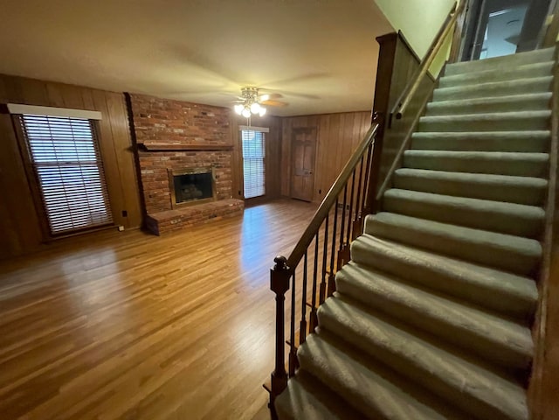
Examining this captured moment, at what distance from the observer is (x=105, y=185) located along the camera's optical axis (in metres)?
3.86

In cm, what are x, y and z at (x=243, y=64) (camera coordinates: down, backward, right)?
(-149, -238, -37)

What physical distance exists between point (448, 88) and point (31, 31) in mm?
3868

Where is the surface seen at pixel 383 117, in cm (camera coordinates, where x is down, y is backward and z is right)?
(-75, -190, 85)

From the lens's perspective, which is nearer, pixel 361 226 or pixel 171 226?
pixel 361 226

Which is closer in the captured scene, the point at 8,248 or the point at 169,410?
the point at 169,410

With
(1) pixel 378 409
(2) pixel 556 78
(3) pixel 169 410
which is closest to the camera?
(1) pixel 378 409

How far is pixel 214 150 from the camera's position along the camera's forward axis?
518cm

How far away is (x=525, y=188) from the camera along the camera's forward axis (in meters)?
1.56

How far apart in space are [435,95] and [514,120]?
3.15 ft

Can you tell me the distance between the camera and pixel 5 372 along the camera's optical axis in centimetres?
169

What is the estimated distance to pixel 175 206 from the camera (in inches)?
185

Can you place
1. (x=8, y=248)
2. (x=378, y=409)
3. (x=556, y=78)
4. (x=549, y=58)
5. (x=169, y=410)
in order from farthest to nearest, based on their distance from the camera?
1. (x=8, y=248)
2. (x=549, y=58)
3. (x=556, y=78)
4. (x=169, y=410)
5. (x=378, y=409)

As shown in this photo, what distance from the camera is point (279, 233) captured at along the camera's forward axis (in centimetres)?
437

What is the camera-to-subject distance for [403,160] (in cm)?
224

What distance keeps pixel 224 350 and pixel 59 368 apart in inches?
47.0

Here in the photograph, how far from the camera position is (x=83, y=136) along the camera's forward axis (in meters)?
3.57

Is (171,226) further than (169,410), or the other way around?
(171,226)

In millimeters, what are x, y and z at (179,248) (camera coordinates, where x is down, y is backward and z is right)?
(606, -3621, -1560)

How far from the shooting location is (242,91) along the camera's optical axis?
132 inches

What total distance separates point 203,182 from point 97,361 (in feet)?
12.6

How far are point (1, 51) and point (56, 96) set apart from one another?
4.19 feet

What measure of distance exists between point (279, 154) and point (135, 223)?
4.23 metres
